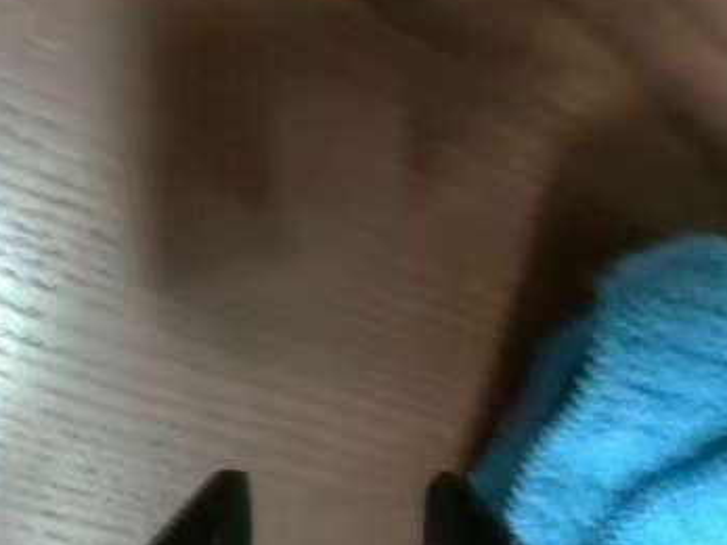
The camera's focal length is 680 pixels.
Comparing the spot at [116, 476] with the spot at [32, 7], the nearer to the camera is the spot at [32, 7].
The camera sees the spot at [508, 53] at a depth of 134 mm.
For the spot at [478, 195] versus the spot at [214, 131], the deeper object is the spot at [478, 195].
